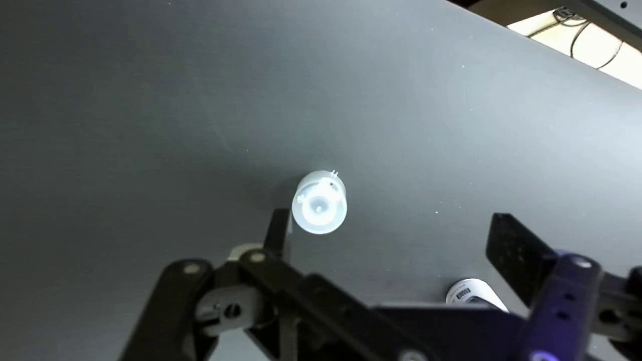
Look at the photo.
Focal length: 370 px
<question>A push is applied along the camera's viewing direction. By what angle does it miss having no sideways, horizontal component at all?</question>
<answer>approx. 15 deg</answer>
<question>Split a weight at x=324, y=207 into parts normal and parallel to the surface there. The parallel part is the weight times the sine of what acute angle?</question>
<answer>approx. 3 deg</answer>
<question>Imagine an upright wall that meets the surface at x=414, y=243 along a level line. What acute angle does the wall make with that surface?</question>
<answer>approx. 90 deg</answer>
